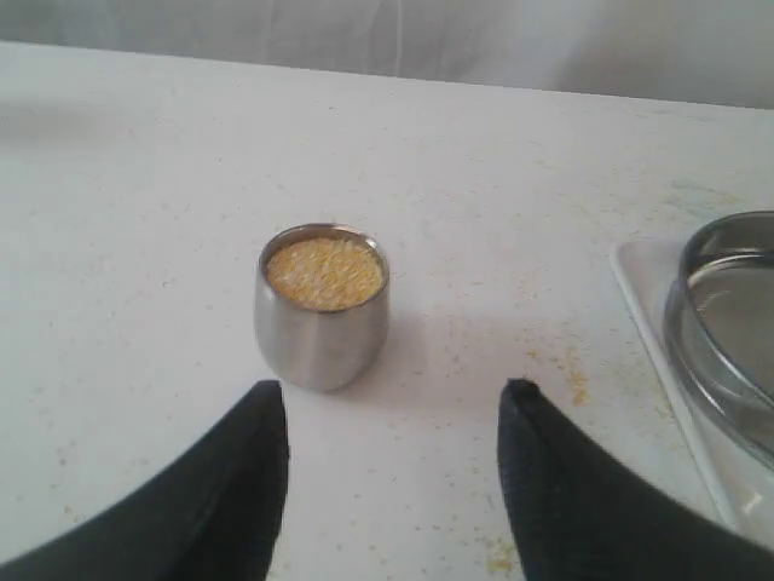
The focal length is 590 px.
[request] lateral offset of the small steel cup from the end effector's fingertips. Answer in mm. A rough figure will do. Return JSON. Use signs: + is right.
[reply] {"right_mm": -34}
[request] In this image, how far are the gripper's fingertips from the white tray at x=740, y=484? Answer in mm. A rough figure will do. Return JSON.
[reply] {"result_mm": 294}
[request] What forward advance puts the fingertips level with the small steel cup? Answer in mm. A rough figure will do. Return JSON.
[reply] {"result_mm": 158}
